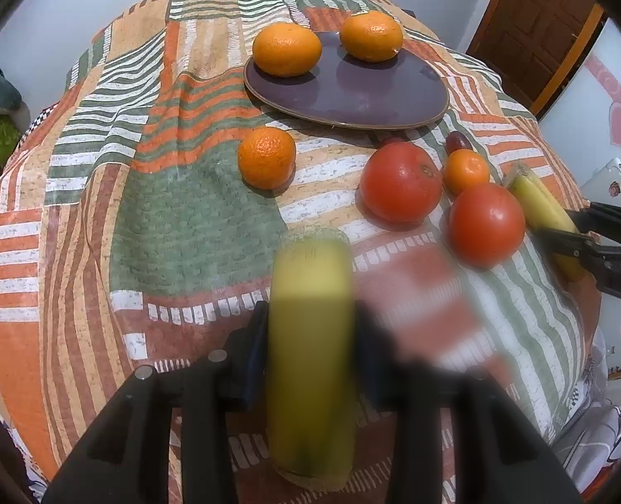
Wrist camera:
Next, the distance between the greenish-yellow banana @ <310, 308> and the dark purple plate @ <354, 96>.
0.182m
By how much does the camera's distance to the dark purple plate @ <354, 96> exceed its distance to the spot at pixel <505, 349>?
0.080m
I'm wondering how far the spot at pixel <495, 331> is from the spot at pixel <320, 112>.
0.188m
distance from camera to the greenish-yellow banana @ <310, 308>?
0.094m
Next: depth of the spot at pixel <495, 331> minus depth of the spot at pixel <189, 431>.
0.066m
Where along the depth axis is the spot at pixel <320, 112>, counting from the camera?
0.169m
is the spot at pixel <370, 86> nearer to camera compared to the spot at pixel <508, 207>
No
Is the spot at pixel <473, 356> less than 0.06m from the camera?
No
